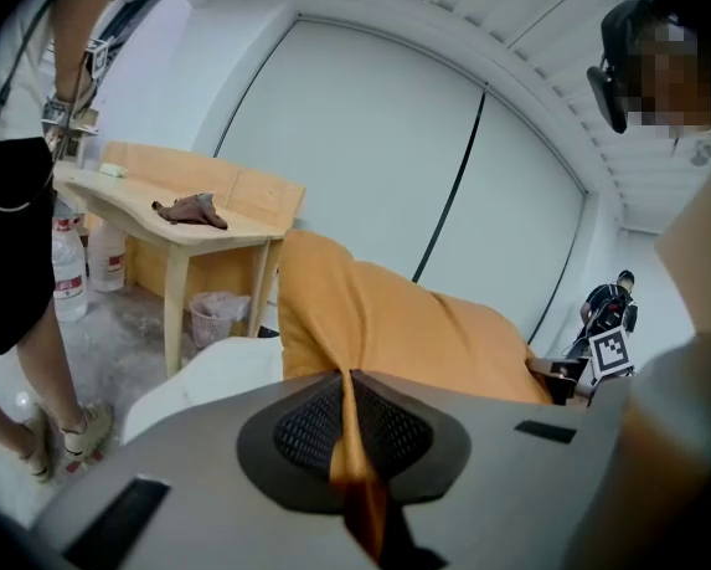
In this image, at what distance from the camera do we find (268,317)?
1.119 m

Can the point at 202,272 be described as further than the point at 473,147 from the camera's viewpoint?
No

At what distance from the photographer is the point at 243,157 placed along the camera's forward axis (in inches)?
41.63

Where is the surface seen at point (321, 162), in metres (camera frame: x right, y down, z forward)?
(-0.223, -0.830, 1.114)

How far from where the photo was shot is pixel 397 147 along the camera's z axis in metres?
1.113

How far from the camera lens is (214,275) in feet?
3.122

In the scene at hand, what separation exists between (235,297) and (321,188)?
2.866ft

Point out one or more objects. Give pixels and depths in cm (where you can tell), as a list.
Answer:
- wooden table [183, 230]: 26.3 cm
- pillow [408, 332]

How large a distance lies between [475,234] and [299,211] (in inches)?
52.83

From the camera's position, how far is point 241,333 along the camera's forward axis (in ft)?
3.352

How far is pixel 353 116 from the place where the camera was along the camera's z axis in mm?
1035

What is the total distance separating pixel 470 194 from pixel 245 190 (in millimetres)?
1557

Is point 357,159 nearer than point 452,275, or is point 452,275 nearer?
point 357,159

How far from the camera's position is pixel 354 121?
41.18 inches

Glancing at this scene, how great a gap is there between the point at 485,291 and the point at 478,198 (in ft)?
2.574

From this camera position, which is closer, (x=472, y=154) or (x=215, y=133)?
(x=215, y=133)

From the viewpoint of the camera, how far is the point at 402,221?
1258 mm

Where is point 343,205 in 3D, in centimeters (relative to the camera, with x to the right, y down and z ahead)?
(-8.2, -53.8, 120.5)
